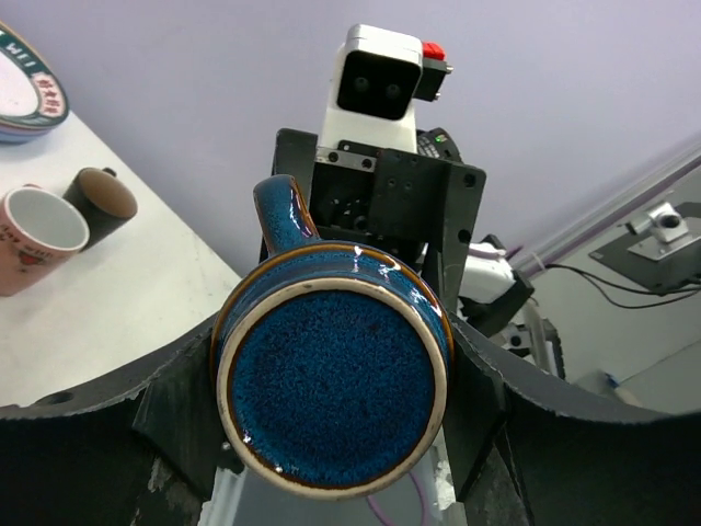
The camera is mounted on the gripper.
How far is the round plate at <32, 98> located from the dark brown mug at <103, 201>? I get 0.199 m.
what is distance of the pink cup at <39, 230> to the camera That's 0.391 m.
